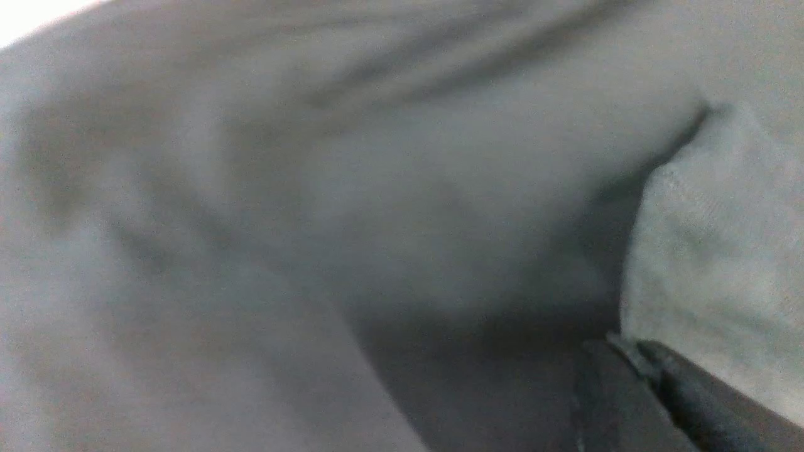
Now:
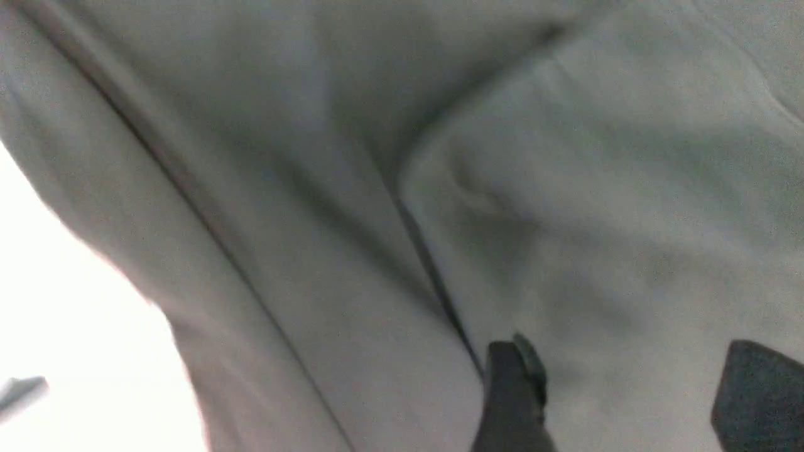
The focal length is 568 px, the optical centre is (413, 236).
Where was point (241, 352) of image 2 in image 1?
out of view
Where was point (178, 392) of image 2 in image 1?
out of view
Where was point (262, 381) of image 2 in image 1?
out of view
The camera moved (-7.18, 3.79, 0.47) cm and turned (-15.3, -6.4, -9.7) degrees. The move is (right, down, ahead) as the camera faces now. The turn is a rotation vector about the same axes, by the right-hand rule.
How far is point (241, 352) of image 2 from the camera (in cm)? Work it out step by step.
Same point in image 1: out of view, so can't triangulate
Depth: about 20.9 cm
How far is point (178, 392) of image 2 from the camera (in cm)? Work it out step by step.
Same point in image 1: out of view, so can't triangulate
Depth: about 21.7 cm
